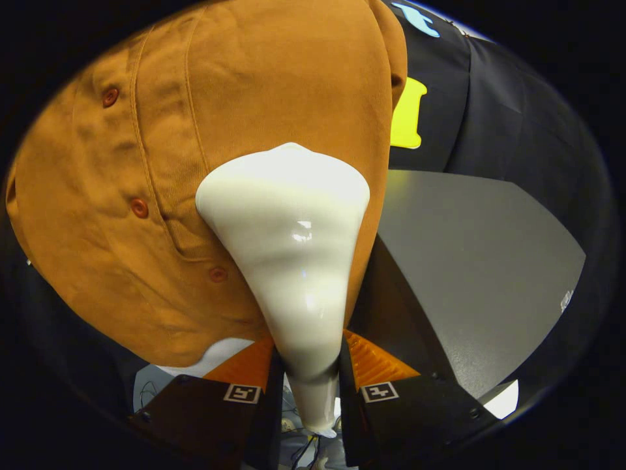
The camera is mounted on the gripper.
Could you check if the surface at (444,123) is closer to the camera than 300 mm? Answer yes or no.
No
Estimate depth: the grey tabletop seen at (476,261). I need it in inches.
5.7 in
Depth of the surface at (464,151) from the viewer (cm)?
67.7 cm
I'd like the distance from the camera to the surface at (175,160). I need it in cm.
9.1 cm
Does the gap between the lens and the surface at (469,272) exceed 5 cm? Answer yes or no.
Yes
